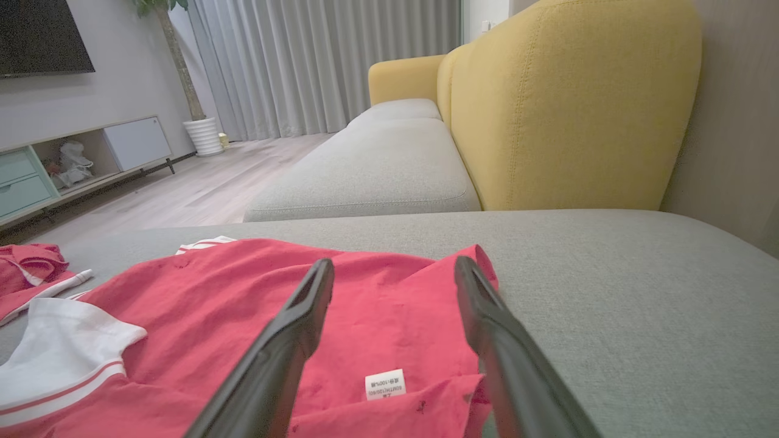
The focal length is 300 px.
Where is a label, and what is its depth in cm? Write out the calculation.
Position in the image: (385, 384)
Edge pixels: (365, 388), (404, 381)
Apparent size = √((404 - 365)² + (388 - 381)²) = 40 px
Actual size ≈ 2.7 cm
Distance = focal length × actual size / apparent size = 300 × 2.7 / 40 = 20.2 cm
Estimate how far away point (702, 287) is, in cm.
26.9
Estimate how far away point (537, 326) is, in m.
0.245
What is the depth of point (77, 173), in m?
2.026
